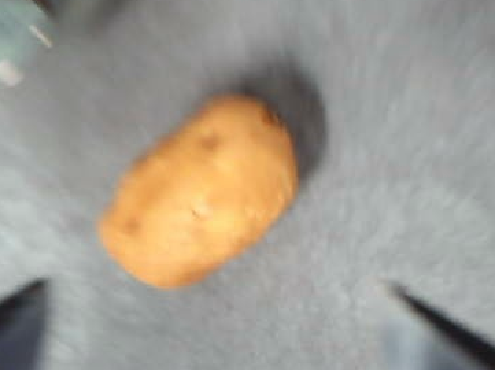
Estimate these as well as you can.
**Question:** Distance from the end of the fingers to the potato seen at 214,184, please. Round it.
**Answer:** 0.10 m

